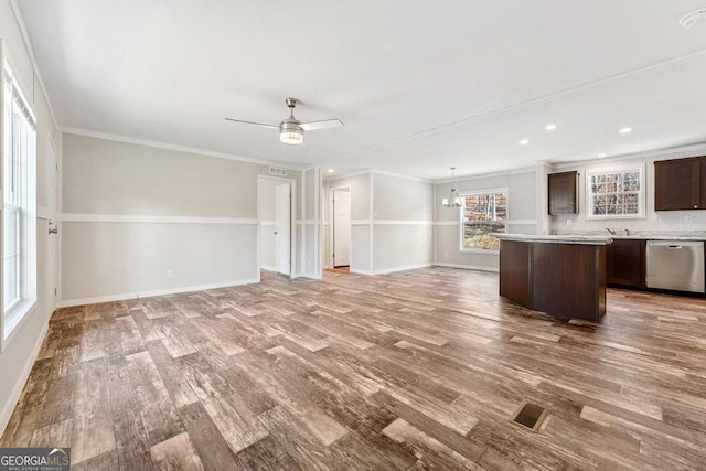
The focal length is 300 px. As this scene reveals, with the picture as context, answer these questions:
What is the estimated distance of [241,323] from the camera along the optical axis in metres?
3.42

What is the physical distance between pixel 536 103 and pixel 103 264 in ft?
20.4

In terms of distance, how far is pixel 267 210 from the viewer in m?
8.01

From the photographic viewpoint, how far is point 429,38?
2240mm

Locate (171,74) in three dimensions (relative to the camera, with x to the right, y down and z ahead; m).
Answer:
(-1.70, -1.51, 2.78)

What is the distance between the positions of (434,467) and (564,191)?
6773 millimetres

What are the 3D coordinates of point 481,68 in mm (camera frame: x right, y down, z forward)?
(1162, -1506, 2672)

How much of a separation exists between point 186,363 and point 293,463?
150 cm

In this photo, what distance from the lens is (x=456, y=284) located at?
5.91 m

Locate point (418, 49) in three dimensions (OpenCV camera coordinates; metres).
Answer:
(0.53, -1.50, 2.37)

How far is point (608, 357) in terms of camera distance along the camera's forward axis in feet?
8.22

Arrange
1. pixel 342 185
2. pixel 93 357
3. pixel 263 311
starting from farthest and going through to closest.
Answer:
1. pixel 342 185
2. pixel 263 311
3. pixel 93 357

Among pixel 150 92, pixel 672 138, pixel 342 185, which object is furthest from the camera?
pixel 342 185

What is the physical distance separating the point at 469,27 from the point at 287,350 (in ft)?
9.69

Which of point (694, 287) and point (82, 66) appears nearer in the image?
point (82, 66)

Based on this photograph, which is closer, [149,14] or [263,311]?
[149,14]

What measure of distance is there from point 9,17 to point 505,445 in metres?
3.79

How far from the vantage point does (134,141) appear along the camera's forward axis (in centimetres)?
469

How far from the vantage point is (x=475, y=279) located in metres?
6.43

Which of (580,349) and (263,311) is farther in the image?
(263,311)

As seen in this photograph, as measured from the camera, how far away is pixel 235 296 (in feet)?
15.7

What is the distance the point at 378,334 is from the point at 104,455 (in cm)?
219

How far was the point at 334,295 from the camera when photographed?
4926 millimetres
